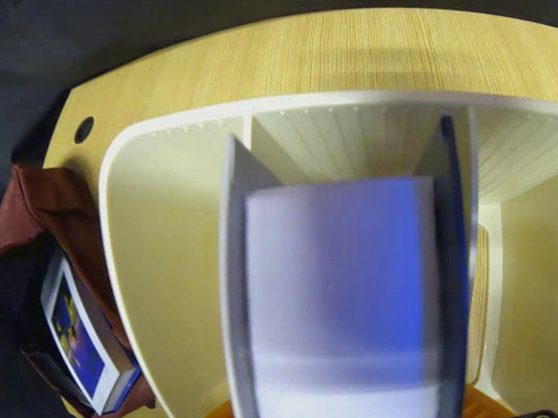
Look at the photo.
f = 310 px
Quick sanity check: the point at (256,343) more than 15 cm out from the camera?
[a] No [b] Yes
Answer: [a] No
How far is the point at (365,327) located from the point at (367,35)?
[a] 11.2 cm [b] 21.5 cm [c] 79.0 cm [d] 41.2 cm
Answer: [d] 41.2 cm
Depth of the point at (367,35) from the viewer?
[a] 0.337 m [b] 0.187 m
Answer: [a] 0.337 m
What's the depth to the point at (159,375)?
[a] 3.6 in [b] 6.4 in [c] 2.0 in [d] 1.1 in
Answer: [b] 6.4 in
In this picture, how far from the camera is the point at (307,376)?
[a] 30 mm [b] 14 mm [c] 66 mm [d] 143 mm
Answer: [c] 66 mm
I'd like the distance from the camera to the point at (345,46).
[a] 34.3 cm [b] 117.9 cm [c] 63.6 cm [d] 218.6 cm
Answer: [a] 34.3 cm
